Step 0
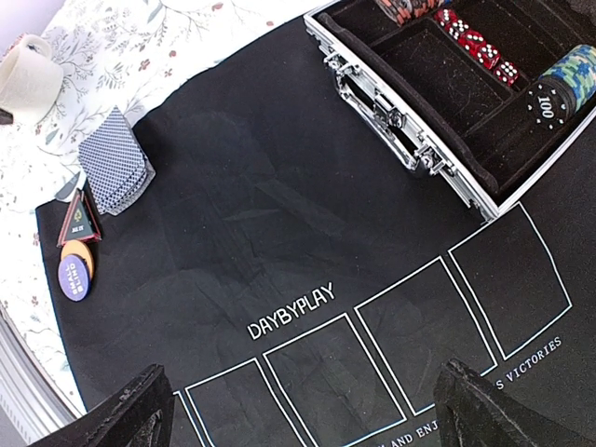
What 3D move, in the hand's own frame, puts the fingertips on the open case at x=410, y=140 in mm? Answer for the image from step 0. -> 78 to the right; 49 up; 153 forward
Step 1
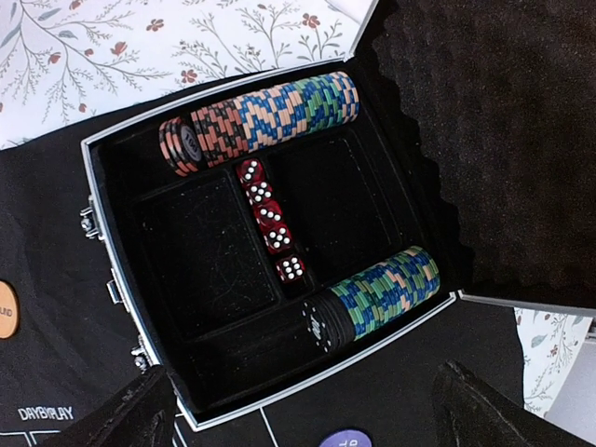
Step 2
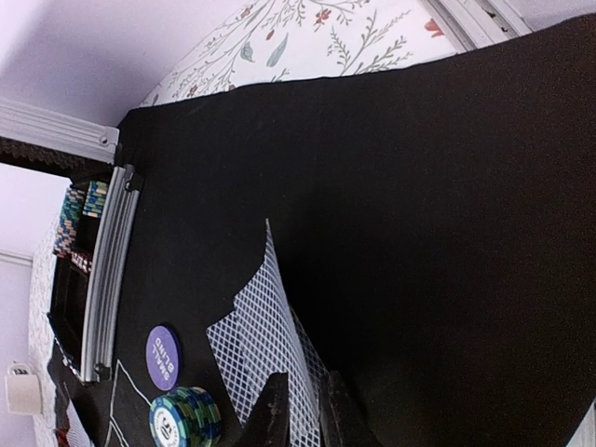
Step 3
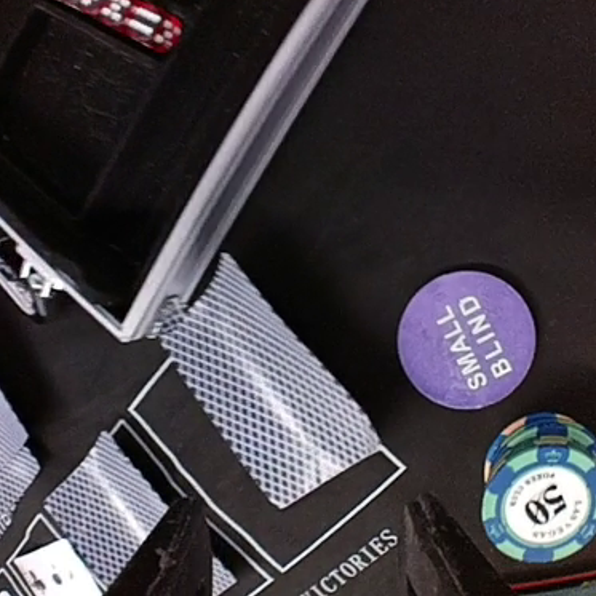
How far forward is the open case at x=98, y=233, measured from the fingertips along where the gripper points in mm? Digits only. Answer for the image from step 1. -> 91
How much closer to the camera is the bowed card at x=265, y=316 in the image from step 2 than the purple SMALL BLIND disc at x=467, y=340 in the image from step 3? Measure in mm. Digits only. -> 32
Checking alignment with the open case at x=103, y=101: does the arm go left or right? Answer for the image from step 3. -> left
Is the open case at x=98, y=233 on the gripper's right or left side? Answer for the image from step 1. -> left
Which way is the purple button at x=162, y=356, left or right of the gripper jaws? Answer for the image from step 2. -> left
